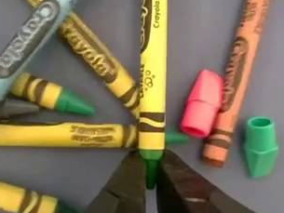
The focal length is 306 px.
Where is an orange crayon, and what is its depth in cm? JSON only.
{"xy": [241, 59], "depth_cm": 11.0}
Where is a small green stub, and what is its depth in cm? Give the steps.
Position in the image: (258, 144)
Endpoints: (261, 116), (261, 177)
Apparent size = 177 − 116 = 61 px
Real size ≈ 2.4 cm
Distance = focal length × real size ÷ apparent size = 306 × 2.4 ÷ 61 = 12.0 cm
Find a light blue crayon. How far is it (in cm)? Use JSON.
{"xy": [30, 38], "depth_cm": 9.3}
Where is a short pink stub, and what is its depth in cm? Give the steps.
Position in the image: (202, 103)
Endpoints: (191, 136), (215, 72)
Apparent size = √((215 − 191)² + (136 − 72)²) = 68 px
Real size ≈ 2.5 cm
Distance = focal length × real size ÷ apparent size = 306 × 2.5 ÷ 68 = 11.2 cm
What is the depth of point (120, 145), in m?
0.106
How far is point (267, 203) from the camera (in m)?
0.123
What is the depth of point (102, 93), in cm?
11.0
